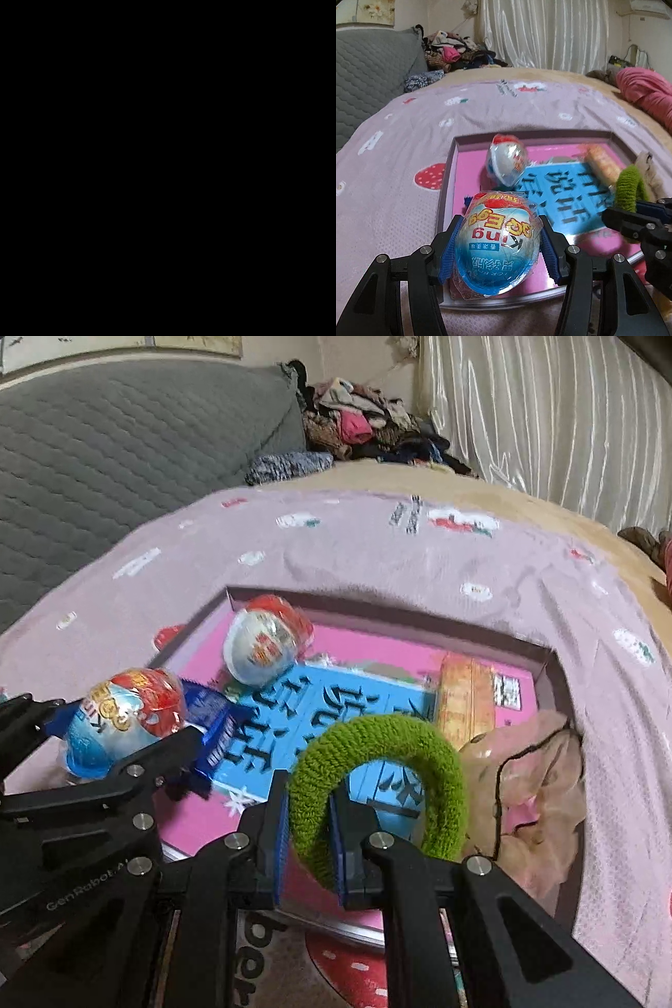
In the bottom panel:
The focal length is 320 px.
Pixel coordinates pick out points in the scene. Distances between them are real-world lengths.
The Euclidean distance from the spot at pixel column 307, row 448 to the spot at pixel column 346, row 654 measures 1525 mm.
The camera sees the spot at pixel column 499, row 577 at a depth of 343 mm.
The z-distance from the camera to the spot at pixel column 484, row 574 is 346 mm.
